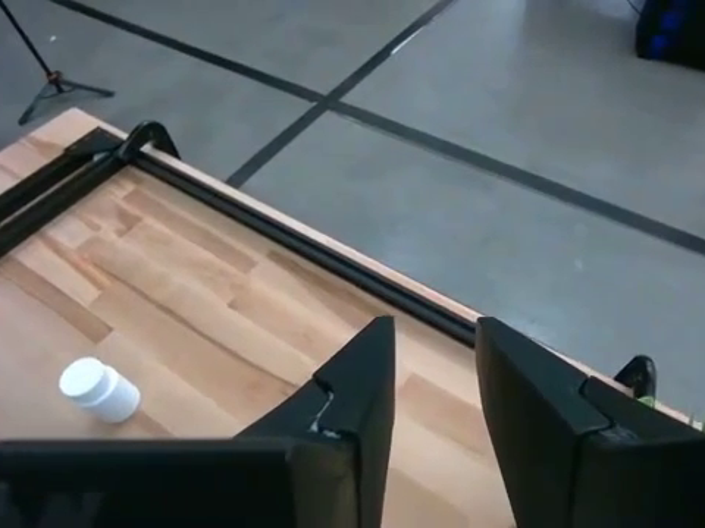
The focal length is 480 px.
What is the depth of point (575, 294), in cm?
158.0
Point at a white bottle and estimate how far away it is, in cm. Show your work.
Pixel: (100, 390)
Edges: (66, 369), (135, 410)
Size in the image = √((135 - 66)² + (410 - 369)²) = 80 px
Real size ≈ 7.5 cm
Distance from the camera = focal length × real size / size in the image = 480 × 7.5 / 80 = 45.0 cm
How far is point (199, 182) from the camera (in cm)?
64.4
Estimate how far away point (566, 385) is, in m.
0.074
